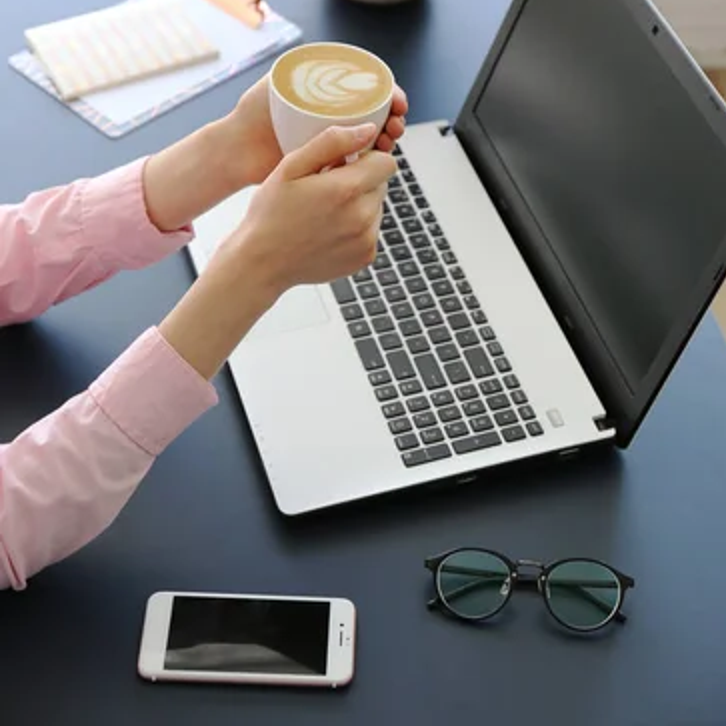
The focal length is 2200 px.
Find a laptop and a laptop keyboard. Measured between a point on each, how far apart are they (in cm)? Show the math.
Laptop: at (515, 253), depth ≈ 170.3 cm
Laptop keyboard: at (429, 341), depth ≈ 162.3 cm
Difference across the image ≈ 9.1 cm
Depth difference = 170.3 − 162.3 = 8.0 cm
Distance = √(difference across the image² + depth difference²) = √(9.1² + 8.0²) = 12.1 cm
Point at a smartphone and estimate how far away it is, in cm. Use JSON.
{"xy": [249, 639], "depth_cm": 143.0}
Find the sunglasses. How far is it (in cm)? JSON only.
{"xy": [553, 583], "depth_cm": 147.1}
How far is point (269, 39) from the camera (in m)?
1.97
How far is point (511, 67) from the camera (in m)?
1.78
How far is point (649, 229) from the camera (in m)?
1.57
